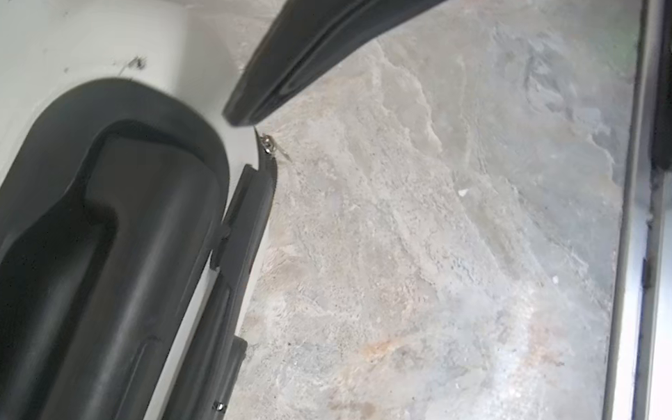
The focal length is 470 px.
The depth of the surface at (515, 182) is 40.0 cm.
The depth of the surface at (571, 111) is 42.9 cm.
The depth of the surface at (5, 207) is 12.4 cm.
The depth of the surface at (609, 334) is 35.9 cm.
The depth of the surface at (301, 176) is 38.9 cm.
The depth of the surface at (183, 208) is 14.0 cm.
